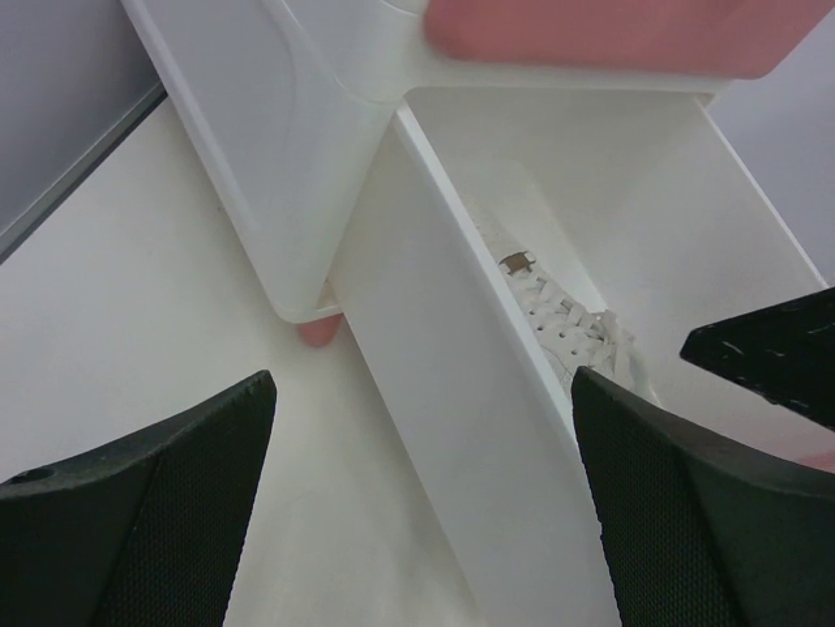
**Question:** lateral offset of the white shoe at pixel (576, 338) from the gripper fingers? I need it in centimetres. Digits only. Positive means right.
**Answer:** +9

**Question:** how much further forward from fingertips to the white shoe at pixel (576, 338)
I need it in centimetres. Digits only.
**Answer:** 10

